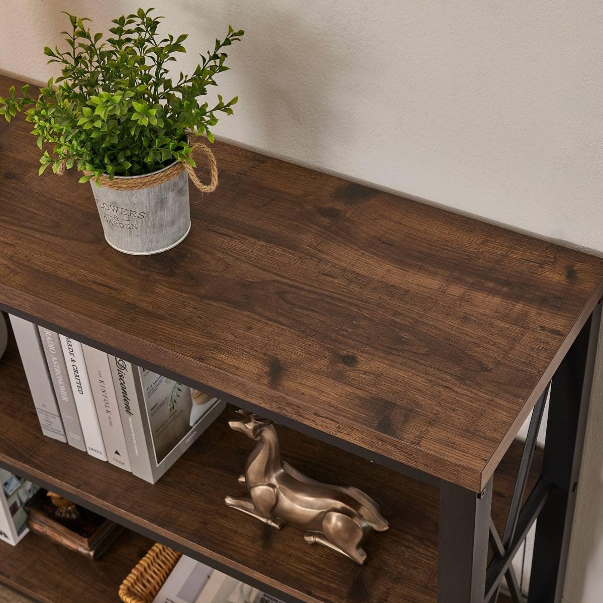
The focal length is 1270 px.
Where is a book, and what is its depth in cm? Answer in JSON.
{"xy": [38, 378], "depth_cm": 178.4}
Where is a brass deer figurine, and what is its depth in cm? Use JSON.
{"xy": [301, 496], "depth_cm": 165.9}
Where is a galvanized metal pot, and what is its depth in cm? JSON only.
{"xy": [145, 215], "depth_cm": 151.4}
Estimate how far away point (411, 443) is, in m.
1.328
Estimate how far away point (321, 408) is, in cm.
136.4
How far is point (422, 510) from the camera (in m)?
1.688
